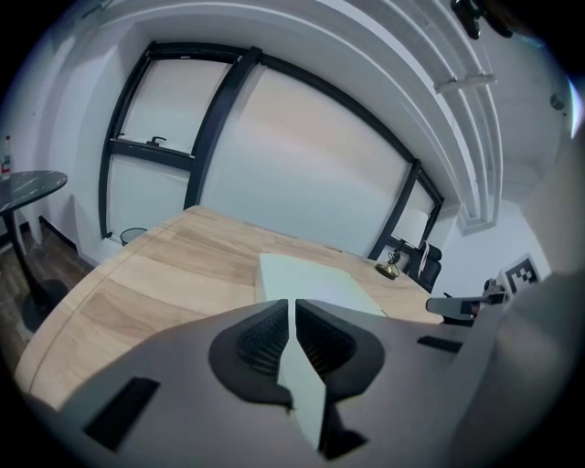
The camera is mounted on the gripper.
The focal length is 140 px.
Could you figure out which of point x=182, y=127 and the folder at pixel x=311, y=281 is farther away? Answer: point x=182, y=127
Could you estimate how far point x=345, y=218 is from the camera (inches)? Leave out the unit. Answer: 42.6
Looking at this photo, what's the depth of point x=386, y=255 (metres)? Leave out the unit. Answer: 1.324
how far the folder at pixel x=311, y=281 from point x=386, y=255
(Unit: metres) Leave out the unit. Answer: 1.468
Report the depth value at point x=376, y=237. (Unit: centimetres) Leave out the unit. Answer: 123.8
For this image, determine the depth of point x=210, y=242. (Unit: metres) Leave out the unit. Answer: 0.317
